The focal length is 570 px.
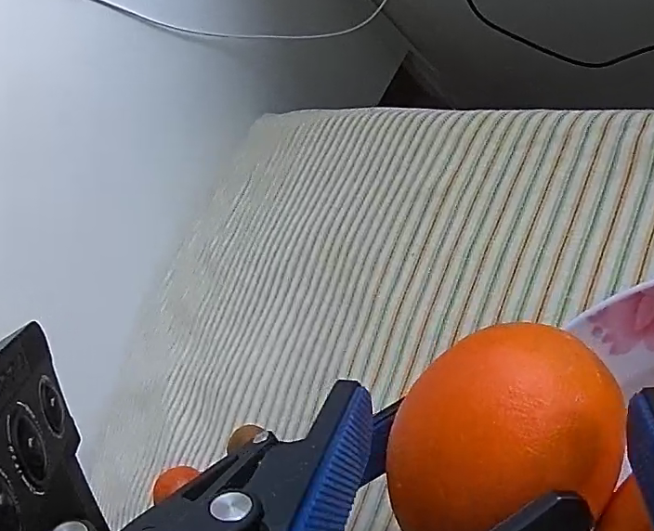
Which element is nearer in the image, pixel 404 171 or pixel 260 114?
pixel 404 171

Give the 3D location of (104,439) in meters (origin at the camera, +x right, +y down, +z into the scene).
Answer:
(-0.207, 0.150, 0.472)

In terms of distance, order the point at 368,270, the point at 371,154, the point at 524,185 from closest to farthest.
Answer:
the point at 524,185 < the point at 368,270 < the point at 371,154

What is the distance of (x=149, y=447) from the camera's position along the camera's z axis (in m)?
0.40

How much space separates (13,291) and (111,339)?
101mm

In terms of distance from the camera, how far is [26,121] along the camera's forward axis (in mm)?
417

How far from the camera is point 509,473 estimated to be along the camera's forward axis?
0.368ft

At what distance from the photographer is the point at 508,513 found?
11.4 cm

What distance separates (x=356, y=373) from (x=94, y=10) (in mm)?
376

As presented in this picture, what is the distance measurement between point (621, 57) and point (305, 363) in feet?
1.24

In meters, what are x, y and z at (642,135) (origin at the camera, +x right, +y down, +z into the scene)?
(0.133, -0.057, 0.215)

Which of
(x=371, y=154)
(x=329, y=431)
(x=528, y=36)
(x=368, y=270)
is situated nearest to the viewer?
(x=329, y=431)

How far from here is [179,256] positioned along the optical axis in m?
0.50

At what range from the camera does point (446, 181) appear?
11.41 inches

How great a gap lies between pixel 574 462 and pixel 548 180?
162mm

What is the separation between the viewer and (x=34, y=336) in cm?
15.4

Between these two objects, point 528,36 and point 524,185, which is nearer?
point 524,185

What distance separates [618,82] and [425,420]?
18.28 inches

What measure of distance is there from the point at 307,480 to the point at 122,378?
0.44 meters

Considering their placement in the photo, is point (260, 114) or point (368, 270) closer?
point (368, 270)

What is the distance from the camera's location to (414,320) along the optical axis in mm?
265

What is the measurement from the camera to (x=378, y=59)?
0.61 m

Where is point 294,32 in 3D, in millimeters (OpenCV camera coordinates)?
(-43, -230, 542)
